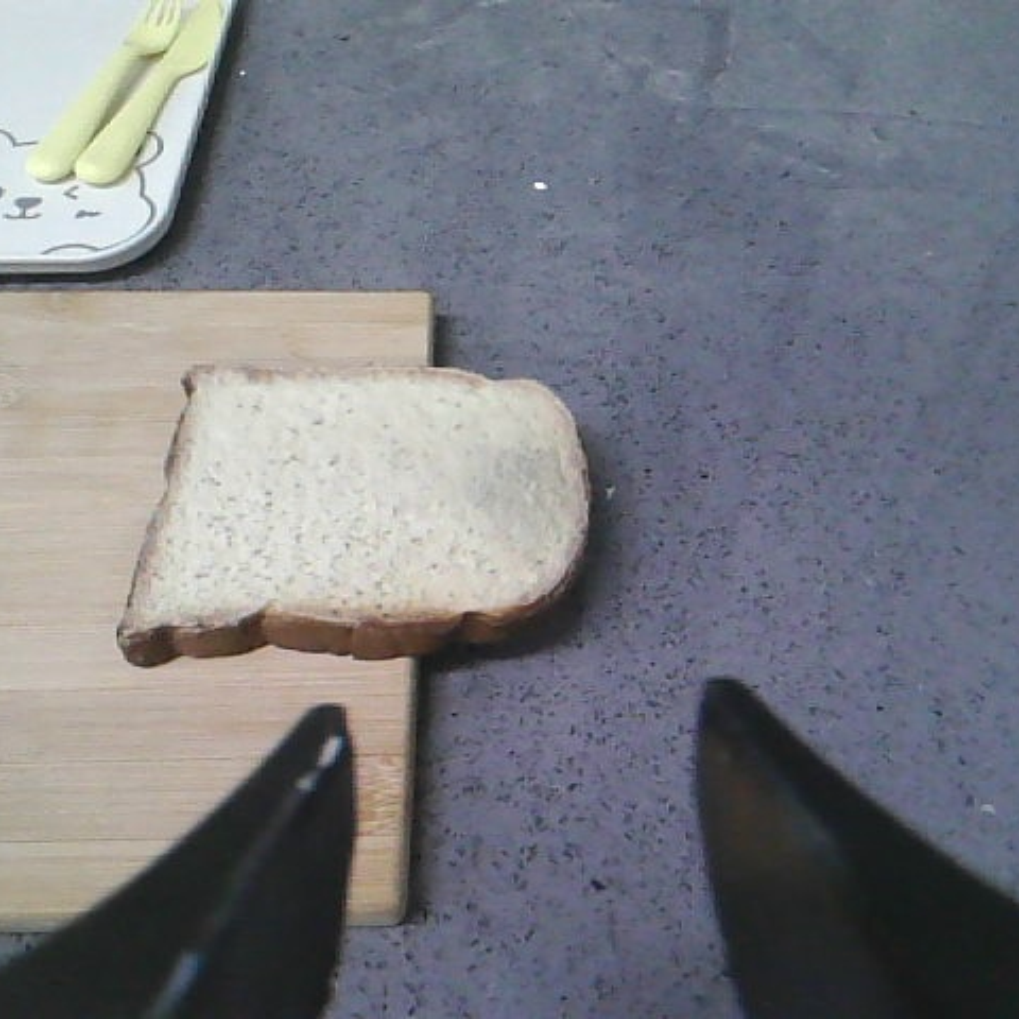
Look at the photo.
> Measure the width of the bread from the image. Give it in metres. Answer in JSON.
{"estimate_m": 0.135}
